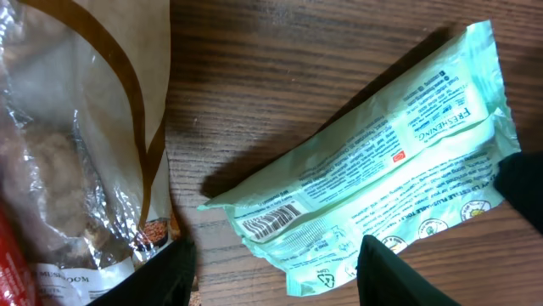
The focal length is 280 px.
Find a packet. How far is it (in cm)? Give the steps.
Position in the image: (387, 178)
Edges: (268, 260), (505, 100)
Size in pixels = sqrt((505 - 268)^2 + (260 - 100)^2) = 286 px
Physical size ≈ 11.6 cm
Distance from the camera = focal length * physical size / size in pixels = 280 * 11.6 / 286 = 11.4 cm
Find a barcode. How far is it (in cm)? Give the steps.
Position in the image: (263, 225)
Edges: (250, 230), (299, 212)
Size in pixels = sqrt((299 - 250)^2 + (230 - 212)^2) = 52 px
Physical size ≈ 2.3 cm
Distance from the camera = focal length * physical size / size in pixels = 280 * 2.3 / 52 = 12.4 cm
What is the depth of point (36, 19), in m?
0.072
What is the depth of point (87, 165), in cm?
9.5
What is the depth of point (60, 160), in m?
0.090
